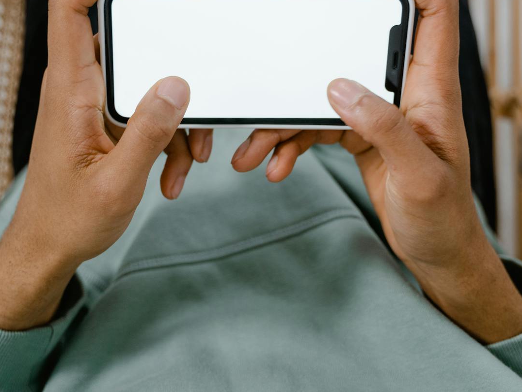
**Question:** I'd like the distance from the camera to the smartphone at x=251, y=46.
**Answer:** 396 mm.

